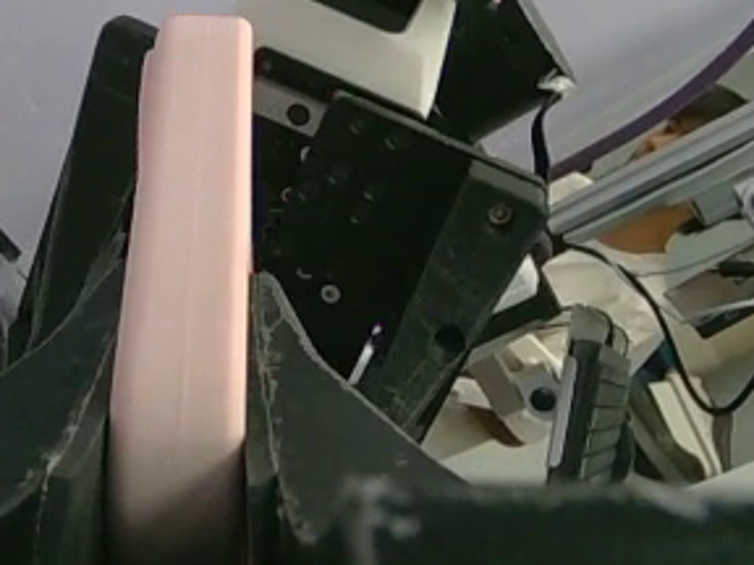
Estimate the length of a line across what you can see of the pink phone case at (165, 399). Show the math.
True size ≈ 1.3 cm
Endpoints: (110, 398), (243, 401)
Size in pixels = sqrt((243 - 110)^2 + (401 - 398)^2) = 133 px
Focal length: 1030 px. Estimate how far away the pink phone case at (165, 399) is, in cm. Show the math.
Depth = focal length * true size / size in pixels = 1030 * 1.3 / 133 = 10.1 cm
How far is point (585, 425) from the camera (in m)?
0.77
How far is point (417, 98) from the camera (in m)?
0.27
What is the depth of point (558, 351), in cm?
91.8
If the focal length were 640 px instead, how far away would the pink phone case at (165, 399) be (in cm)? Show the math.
Depth = focal length * true size / size in pixels = 640 * 1.3 / 133 = 6.3 cm
